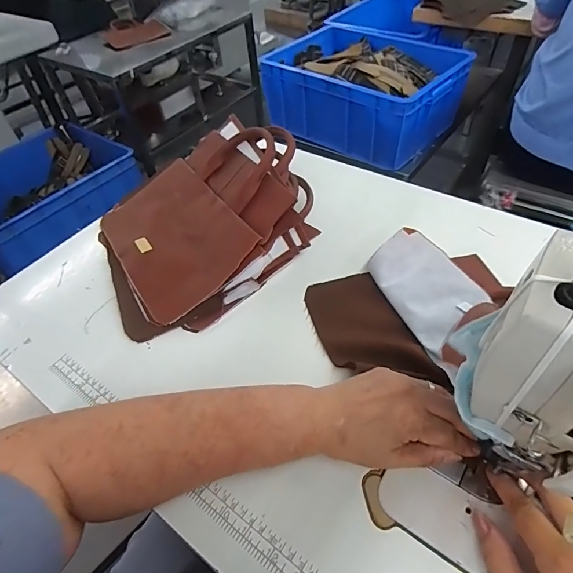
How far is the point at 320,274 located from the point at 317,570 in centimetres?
29.9

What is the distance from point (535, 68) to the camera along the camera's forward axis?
886 millimetres

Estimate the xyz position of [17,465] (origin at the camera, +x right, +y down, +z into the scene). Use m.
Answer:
(-0.176, 0.117, 0.250)

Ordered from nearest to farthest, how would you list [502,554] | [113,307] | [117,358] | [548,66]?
1. [502,554]
2. [117,358]
3. [113,307]
4. [548,66]

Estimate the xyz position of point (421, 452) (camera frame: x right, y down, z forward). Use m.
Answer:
(0.112, 0.137, 0.316)

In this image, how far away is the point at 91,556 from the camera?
1.625 ft

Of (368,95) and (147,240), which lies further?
(368,95)

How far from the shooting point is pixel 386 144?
1.033 meters

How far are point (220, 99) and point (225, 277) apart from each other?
2579mm

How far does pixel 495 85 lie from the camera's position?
140.6 cm

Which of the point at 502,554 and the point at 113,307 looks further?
the point at 113,307

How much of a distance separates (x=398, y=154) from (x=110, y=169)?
99.5 cm

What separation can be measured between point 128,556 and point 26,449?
0.762 feet

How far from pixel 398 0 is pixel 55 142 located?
1.474 m

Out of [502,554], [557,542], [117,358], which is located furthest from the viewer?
[117,358]

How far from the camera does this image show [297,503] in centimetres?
31.3

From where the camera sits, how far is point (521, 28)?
1.049m

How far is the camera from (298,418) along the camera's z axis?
0.306m

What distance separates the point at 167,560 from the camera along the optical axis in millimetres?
365

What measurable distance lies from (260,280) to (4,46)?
140.6cm

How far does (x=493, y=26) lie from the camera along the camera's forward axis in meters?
1.087

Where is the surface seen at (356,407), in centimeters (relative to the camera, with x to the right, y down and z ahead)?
(5.7, 9.8, 31.3)

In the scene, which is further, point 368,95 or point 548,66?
point 368,95
